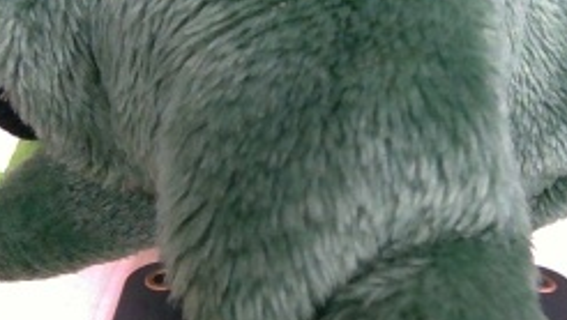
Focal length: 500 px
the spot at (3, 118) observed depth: 9.7 cm
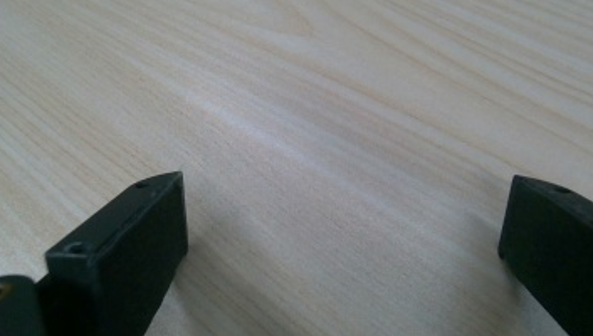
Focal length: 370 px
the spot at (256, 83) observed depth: 12.9 cm
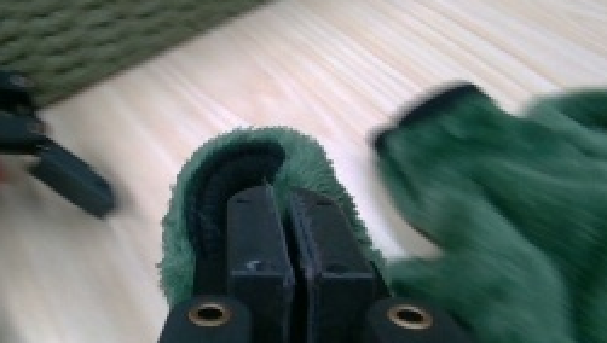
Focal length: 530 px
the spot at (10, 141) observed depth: 20.3 cm
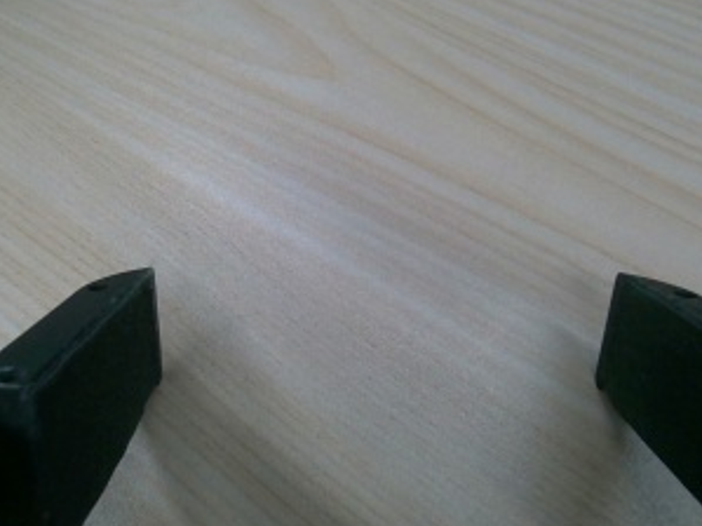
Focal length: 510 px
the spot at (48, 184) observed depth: 12.0 cm
